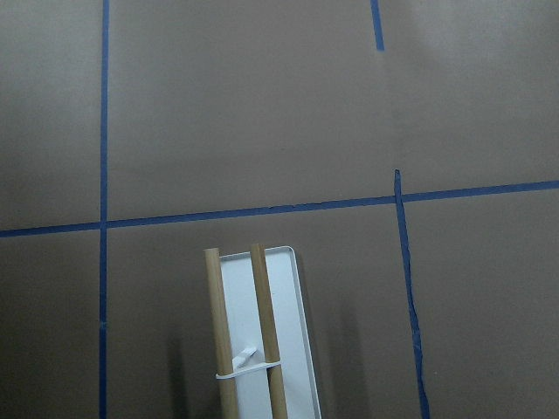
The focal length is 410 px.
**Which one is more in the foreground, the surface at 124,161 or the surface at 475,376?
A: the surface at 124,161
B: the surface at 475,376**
B

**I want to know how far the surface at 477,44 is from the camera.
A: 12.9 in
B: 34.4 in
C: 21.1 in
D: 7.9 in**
C

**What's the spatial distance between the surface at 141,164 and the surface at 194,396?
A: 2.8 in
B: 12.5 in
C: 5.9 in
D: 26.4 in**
B

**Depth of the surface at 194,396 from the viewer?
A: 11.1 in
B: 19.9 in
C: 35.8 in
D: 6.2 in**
B

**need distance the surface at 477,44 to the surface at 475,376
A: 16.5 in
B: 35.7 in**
A

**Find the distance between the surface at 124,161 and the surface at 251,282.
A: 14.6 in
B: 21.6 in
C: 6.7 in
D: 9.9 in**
D

